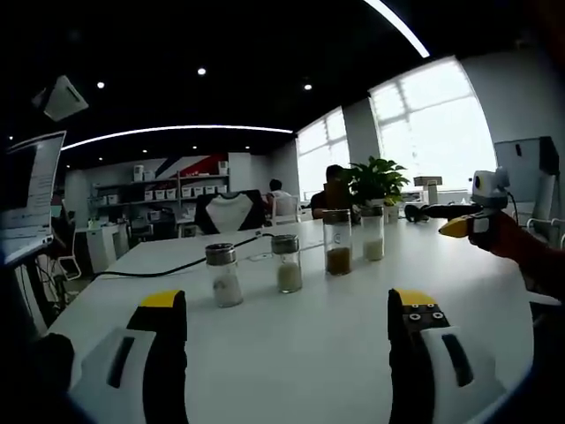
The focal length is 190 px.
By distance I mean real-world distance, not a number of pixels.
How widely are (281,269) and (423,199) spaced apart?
1.824 m

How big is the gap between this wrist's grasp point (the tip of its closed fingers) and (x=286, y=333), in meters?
0.098

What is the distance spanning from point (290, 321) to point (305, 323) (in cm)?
2.1

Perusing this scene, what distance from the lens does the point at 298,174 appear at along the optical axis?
4441 mm

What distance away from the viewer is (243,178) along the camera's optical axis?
201.47 inches

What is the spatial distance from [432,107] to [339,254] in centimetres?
263.2

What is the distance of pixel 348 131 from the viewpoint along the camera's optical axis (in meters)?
2.955

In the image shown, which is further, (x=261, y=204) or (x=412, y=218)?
(x=261, y=204)

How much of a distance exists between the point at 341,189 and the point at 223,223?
753 millimetres

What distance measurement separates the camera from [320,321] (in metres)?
0.191

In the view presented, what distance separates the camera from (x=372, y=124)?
2.478 meters

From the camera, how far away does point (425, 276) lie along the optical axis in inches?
9.59

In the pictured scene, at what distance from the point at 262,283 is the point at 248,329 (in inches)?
5.56

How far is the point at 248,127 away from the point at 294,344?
391.8 cm

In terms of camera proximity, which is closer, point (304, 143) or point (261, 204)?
point (261, 204)

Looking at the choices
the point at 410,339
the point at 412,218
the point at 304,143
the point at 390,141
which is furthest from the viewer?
the point at 304,143

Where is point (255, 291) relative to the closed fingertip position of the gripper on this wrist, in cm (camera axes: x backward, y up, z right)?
(-16.7, -8.4, -5.3)

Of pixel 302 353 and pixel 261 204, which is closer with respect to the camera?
pixel 302 353

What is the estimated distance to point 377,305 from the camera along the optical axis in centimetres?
20.4

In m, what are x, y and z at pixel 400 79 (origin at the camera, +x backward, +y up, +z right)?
(-1.880, 1.975, 1.677)

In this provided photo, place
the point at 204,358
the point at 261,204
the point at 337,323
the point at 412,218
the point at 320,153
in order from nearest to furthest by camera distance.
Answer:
1. the point at 204,358
2. the point at 337,323
3. the point at 412,218
4. the point at 261,204
5. the point at 320,153

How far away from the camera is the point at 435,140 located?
1.684 m

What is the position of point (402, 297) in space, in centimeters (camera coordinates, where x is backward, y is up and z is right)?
(-8.6, -5.1, 6.7)

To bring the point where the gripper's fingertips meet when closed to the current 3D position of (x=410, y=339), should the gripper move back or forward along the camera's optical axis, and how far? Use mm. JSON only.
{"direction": "back", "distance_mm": 72}

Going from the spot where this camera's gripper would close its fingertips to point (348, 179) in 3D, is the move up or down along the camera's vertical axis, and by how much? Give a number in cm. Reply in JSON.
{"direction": "up", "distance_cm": 23.3}

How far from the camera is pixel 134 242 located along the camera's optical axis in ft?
8.787

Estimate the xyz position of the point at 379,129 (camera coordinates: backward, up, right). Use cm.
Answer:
(-244.3, 127.7, 140.8)
